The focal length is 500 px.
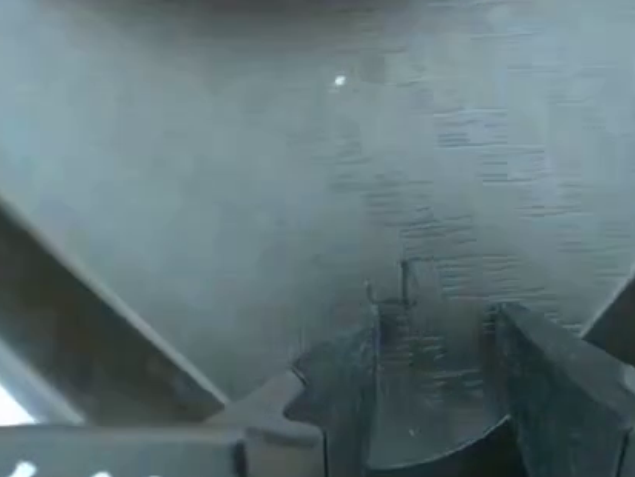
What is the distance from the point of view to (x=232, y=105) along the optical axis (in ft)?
0.371

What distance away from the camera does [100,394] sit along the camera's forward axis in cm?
11.6

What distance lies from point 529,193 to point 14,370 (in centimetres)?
11.8

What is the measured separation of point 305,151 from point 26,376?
0.254ft

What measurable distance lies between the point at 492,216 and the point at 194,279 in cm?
6.8

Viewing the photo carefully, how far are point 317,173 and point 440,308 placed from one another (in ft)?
0.131

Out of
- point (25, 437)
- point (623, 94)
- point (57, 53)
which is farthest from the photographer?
point (57, 53)

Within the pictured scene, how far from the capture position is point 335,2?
10.9 cm

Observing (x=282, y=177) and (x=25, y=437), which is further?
(x=282, y=177)

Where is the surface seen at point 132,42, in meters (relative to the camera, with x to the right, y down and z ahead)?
(-0.041, -0.044, 0.118)

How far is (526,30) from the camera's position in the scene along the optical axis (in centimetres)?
10.1

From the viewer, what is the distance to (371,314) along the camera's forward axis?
97mm

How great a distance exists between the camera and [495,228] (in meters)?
0.102

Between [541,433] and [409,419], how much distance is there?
1.38 inches

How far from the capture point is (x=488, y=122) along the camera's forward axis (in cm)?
10.2

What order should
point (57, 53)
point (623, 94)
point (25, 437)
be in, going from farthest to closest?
point (57, 53) → point (623, 94) → point (25, 437)

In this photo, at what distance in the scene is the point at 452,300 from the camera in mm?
104

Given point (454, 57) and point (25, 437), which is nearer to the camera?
point (25, 437)

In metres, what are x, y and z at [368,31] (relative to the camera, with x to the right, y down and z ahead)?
(0.011, -0.046, 0.108)

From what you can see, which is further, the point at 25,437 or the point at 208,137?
the point at 208,137

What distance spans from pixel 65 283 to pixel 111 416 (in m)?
0.031

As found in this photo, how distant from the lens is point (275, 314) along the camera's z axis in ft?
0.366

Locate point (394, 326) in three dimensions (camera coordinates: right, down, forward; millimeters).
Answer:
(17, 19, 106)
